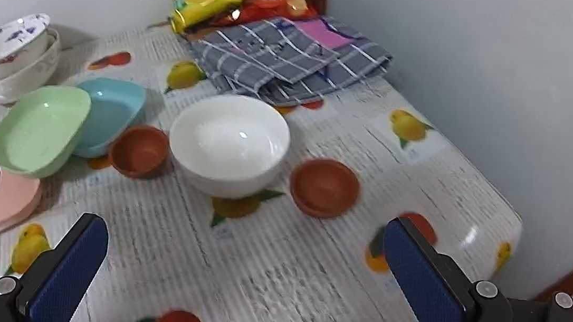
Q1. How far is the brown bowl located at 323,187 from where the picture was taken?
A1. 33.9cm from the camera.

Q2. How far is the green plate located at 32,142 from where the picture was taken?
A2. 35.8cm from the camera.

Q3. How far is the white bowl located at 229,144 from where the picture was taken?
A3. 38.3cm from the camera.

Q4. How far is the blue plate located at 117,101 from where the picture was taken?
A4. 45.3cm from the camera.

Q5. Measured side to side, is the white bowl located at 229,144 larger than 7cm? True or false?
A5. True

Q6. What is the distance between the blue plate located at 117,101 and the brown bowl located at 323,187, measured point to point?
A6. About 31.1cm, straight-line.

